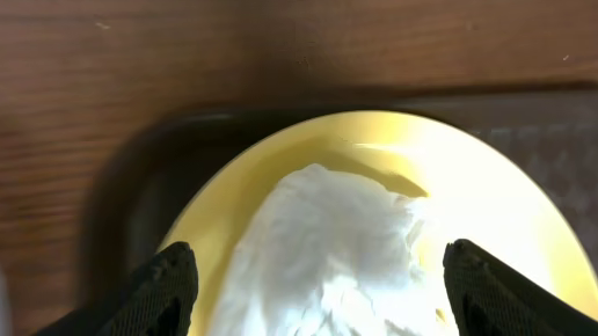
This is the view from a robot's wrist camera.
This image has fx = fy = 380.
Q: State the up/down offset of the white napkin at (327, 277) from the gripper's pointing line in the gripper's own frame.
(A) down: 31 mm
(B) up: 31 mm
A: (A) down: 31 mm
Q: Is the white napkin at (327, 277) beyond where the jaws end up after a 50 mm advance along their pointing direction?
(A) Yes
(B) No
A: (B) No
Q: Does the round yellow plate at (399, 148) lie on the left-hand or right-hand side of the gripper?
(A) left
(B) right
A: (B) right
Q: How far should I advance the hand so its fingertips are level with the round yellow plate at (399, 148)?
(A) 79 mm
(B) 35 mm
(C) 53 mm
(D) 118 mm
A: (A) 79 mm
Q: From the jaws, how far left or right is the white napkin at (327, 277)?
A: Right: 4 mm.
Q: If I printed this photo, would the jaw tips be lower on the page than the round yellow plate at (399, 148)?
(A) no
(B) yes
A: (B) yes
